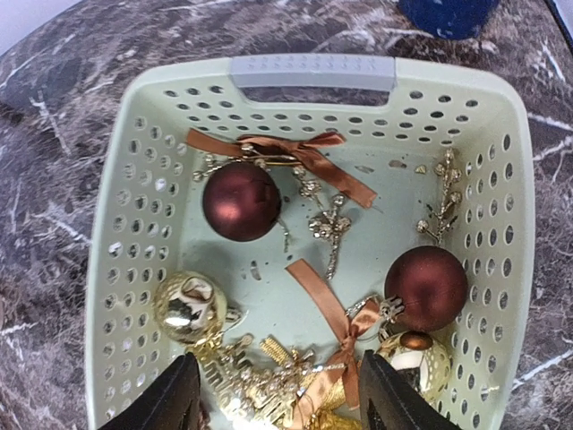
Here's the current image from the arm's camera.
[request] The surface at [88, 55] to the surface at [243, 230], how far? Use a full sentence.
[reply] In the real scene, the surface at [88, 55] and the surface at [243, 230] are separated by 31.5 centimeters, point to point.
[request] Is the gap between the camera and the surface at [443, 60] smaller than 40 centimeters? (Y/N)
[reply] Y
[request] What depth does the camera see the surface at [243, 230] at? Use a full sentence.
[reply] The distance from the camera to the surface at [243, 230] is 17.5 centimeters.
